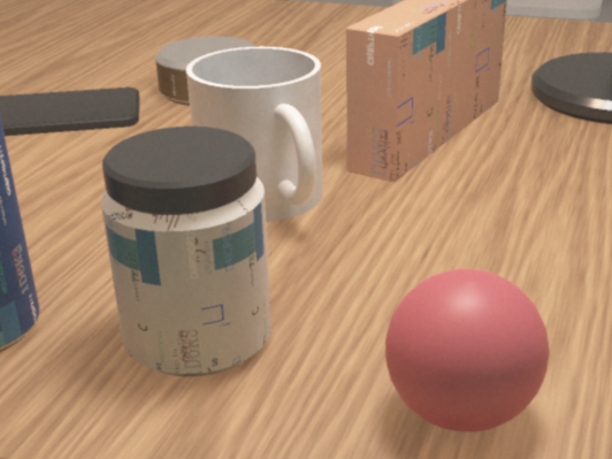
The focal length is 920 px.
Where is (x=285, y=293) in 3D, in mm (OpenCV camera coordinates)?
(-11, 34, 481)

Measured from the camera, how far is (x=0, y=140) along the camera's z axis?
413 mm

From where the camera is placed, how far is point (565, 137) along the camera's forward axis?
663mm

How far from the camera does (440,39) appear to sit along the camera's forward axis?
0.608 m

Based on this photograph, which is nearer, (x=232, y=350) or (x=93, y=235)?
(x=232, y=350)

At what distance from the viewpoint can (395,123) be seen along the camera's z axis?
0.582 metres

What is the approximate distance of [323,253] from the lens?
518 millimetres

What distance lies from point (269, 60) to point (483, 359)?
305 millimetres

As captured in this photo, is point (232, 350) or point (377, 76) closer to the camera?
point (232, 350)

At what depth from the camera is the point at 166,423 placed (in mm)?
390

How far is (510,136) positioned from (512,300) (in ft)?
1.100

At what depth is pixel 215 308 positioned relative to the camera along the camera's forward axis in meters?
0.398

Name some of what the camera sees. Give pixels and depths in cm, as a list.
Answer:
- phone (69, 111): 71.2 cm
- jar (188, 249): 38.2 cm
- box (422, 73): 59.7 cm

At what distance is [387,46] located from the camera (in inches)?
22.14

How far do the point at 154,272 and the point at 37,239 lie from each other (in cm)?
18.2

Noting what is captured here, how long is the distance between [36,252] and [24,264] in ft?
0.298

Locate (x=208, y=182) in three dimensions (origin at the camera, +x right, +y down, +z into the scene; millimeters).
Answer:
(-40, -19, 375)
